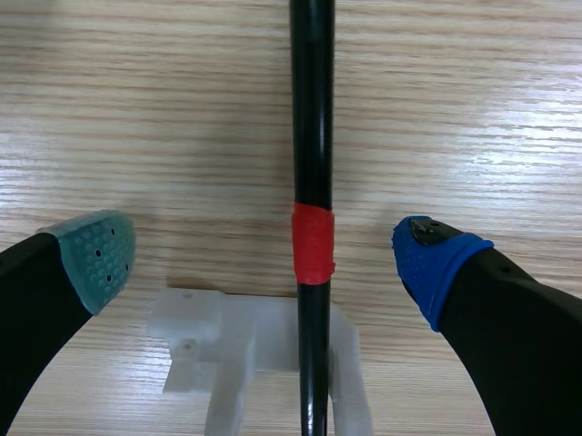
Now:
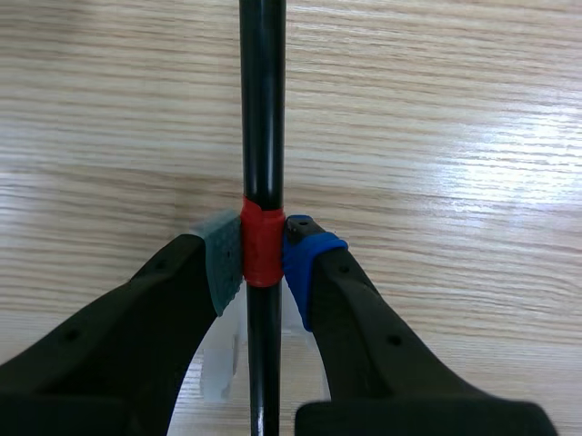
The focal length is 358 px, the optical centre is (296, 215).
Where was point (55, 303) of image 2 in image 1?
hidden
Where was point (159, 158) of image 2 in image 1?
[149, 200]
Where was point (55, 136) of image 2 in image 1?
[30, 182]
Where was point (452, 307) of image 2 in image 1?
hidden
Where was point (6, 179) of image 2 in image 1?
out of view
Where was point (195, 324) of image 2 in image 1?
on the gripper
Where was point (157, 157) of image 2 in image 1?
[146, 200]
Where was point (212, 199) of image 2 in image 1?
[211, 241]
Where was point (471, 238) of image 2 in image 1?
hidden
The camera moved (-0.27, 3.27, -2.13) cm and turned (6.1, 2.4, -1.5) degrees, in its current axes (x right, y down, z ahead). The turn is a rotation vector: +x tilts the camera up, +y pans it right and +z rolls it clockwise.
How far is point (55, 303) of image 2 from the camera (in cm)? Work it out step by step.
In image 1: hidden, so can't triangulate
Depth ≈ 18.7 cm
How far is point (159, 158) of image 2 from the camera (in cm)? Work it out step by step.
In image 1: (149, 200)
Lens distortion: small
With the camera's turn undone = (149, 200) rotated by (-6.1, -2.4, 1.5) degrees = (131, 234)
Parallax in y = 234 − 158 = 76 px
Pixels from centre = 234 − 215 = 19 px
Depth = (focal length × move down − pixels from centre × move ahead) / parallax = (358 × 3.27 − 19 × (-2.13)) / 76 = (1170.66 − (-40.47)) / 76 = 1211.13 / 76 = 15.9 cm
